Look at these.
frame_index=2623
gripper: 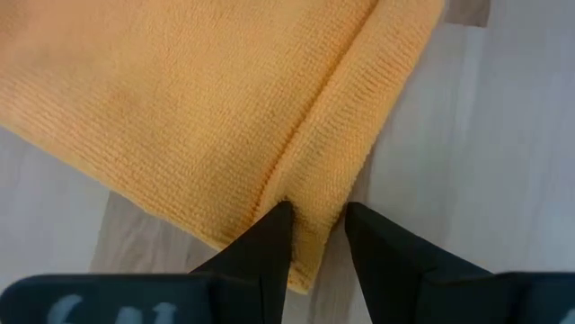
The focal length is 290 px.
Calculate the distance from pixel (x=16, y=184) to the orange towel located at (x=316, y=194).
5 inches
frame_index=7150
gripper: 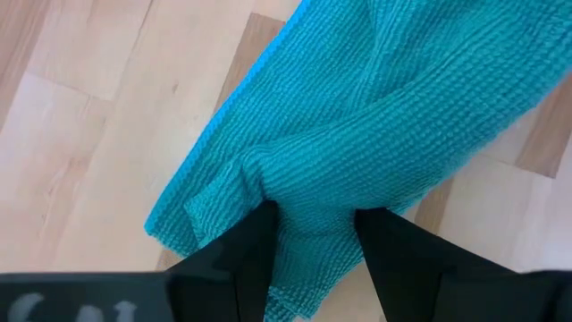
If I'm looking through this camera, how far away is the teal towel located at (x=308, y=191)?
4 inches
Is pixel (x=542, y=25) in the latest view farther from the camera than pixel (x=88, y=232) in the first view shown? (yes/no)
no
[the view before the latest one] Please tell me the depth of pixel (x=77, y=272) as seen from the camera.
5 inches
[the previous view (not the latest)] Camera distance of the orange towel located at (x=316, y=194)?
4 inches
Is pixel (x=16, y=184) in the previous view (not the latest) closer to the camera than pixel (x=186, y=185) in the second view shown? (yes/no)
no
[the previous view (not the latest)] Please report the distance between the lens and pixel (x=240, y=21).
4 inches
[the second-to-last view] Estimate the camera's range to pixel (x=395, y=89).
4 inches
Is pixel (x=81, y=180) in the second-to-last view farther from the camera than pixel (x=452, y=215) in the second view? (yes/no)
yes
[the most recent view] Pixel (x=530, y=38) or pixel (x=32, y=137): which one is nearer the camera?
pixel (x=530, y=38)
